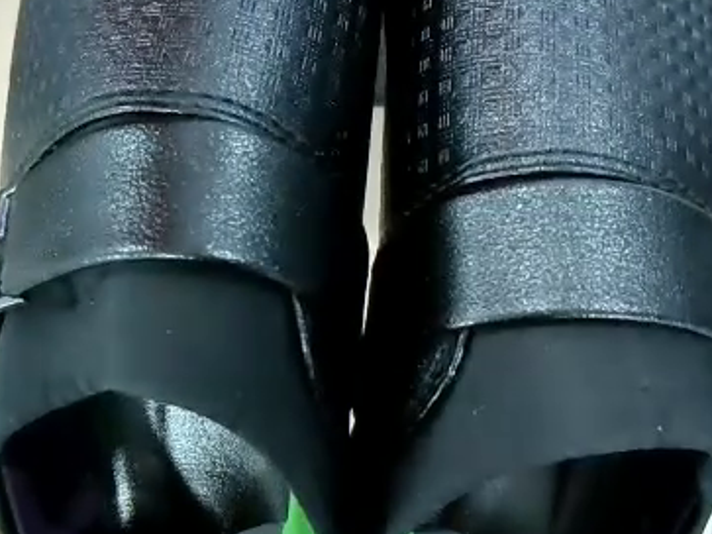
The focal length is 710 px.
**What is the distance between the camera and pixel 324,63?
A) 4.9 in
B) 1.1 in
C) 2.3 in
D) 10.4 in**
A

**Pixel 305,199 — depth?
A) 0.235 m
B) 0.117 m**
B

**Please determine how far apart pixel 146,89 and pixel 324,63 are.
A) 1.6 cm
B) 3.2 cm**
B

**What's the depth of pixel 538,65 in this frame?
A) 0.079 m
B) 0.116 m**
B

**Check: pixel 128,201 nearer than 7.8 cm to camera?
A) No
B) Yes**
A

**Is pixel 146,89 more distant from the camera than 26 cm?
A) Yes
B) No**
B

